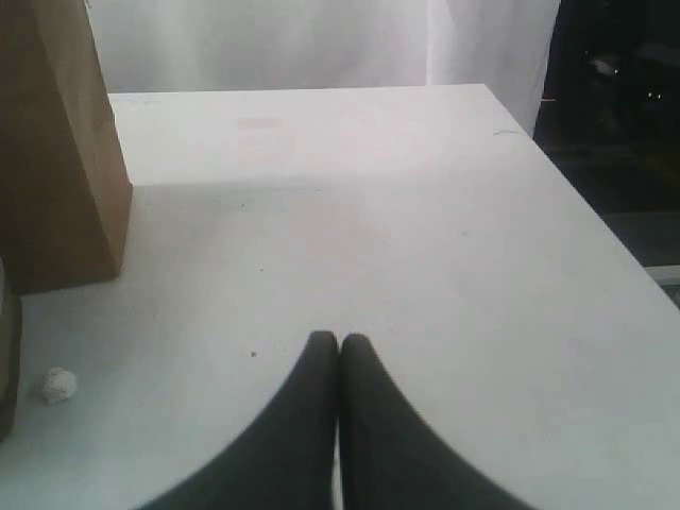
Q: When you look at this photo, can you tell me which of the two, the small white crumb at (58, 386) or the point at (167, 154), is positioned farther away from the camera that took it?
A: point at (167, 154)
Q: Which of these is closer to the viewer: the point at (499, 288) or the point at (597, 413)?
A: point at (597, 413)
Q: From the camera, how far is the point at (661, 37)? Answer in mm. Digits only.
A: 1850
